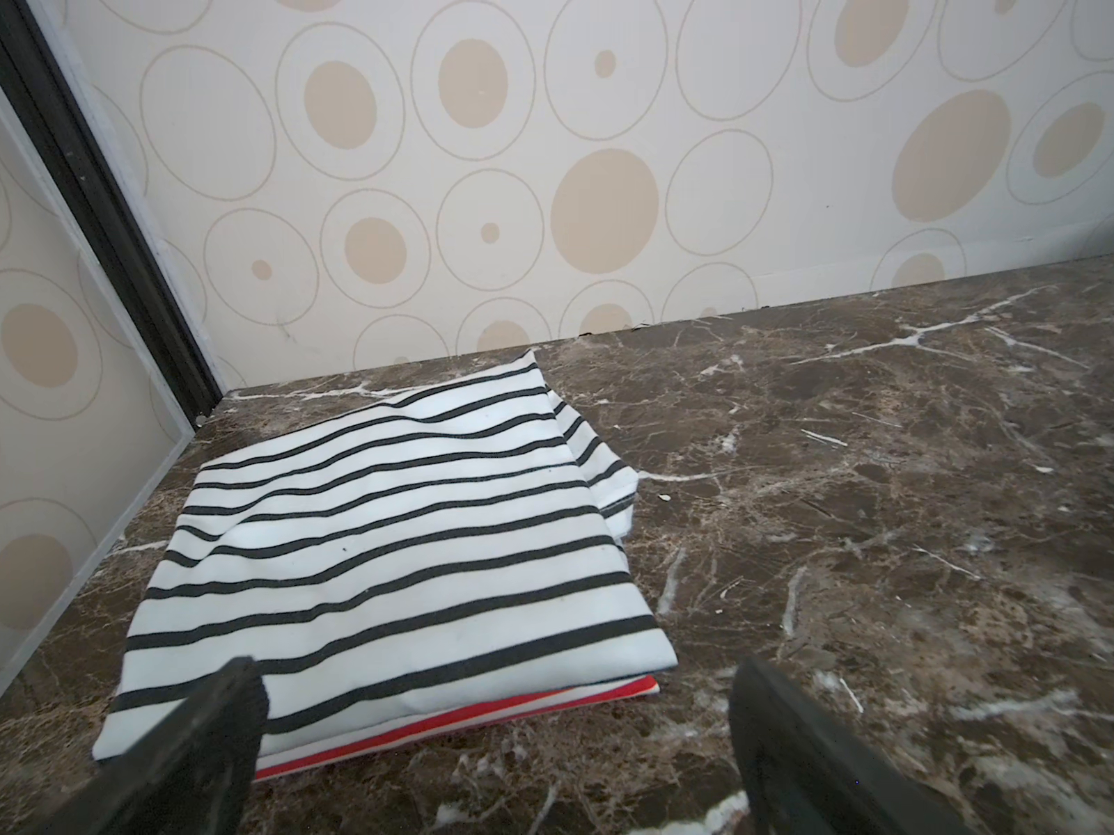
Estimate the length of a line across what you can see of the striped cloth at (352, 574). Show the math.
Actual size ≈ 21.6 cm
Edge pixels: (131, 623), (632, 513)
Size in the image = √((632 - 131)² + (623 - 513)²) = 513 px
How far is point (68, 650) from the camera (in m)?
0.250
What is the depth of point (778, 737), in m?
0.079
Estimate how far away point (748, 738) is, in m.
0.088
